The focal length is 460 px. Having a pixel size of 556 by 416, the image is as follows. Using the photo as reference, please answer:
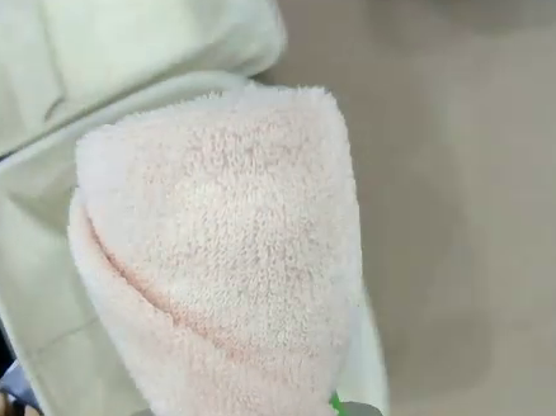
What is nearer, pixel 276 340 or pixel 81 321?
pixel 276 340

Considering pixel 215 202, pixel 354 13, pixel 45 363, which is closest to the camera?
pixel 215 202

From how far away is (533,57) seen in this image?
0.30 metres

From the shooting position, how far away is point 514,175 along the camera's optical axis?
12.48 inches

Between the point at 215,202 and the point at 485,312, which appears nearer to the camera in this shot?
the point at 215,202

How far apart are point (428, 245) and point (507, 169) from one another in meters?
0.09

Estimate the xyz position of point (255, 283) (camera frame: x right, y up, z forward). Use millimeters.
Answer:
(-4, -14, 86)

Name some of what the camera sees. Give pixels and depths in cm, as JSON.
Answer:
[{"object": "cream towel", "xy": [221, 286], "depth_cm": 8.5}]

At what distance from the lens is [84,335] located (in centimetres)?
33.9

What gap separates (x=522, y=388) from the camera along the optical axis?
0.34 m

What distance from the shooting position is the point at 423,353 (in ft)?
1.15

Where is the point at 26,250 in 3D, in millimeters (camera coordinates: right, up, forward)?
(-185, -28, 304)

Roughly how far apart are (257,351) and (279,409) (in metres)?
0.01

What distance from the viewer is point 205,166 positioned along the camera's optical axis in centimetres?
8.4

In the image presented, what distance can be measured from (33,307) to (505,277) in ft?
1.18

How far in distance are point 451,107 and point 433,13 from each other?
72 mm

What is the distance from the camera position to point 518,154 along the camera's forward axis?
1.031ft

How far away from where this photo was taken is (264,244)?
0.278 ft
